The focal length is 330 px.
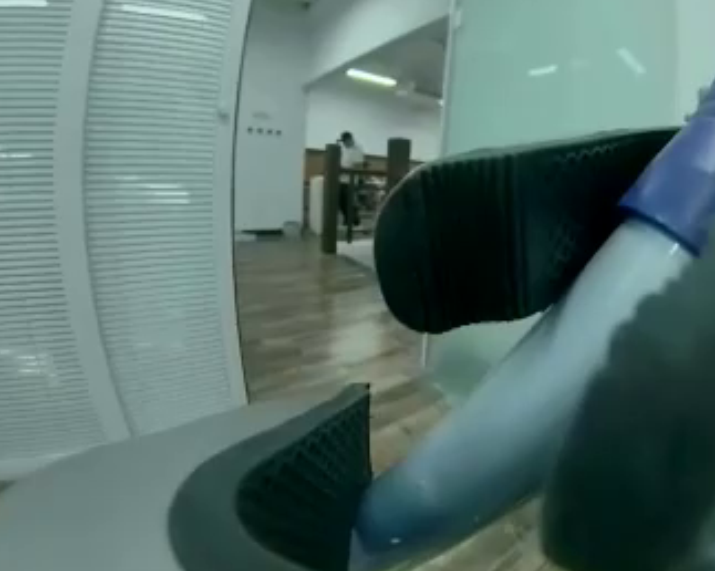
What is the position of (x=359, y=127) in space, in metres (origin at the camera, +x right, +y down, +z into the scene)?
(-0.049, -2.515, 5.033)

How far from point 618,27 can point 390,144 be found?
212.5 centimetres

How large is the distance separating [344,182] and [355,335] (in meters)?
2.473

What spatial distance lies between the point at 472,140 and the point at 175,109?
1.162m

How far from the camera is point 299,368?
1950 millimetres

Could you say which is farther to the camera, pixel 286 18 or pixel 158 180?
pixel 286 18

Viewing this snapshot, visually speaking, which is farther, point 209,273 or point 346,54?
point 346,54

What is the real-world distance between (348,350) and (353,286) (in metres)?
1.127

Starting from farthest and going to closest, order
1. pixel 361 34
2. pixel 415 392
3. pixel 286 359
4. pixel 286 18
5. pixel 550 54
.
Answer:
pixel 286 18
pixel 361 34
pixel 286 359
pixel 415 392
pixel 550 54

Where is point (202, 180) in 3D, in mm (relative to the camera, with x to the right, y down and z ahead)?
(-522, -325, 1070)

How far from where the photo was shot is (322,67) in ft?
12.480

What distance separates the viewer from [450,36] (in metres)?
1.295

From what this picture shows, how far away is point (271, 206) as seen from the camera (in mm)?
5057

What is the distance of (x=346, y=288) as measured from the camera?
10.347 ft

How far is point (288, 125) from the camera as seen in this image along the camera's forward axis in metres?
4.699

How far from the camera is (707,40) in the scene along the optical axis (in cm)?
49.8

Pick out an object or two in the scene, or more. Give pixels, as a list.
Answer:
- smooth pale shaft (499, 421)

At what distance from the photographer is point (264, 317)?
8.477 feet
